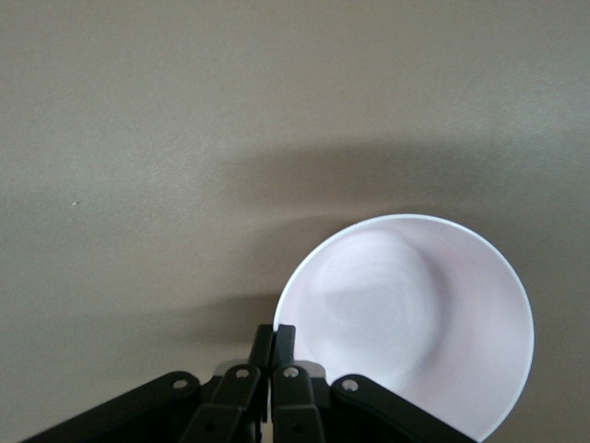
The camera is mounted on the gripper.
Seen from the camera, the point at [82, 245] lies at a depth of 0.190 m.
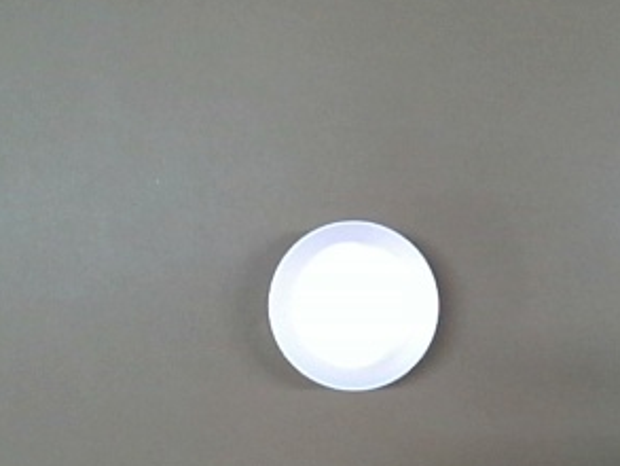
Seen from the camera, the point at [166, 297] lies at a depth of 0.627 m.
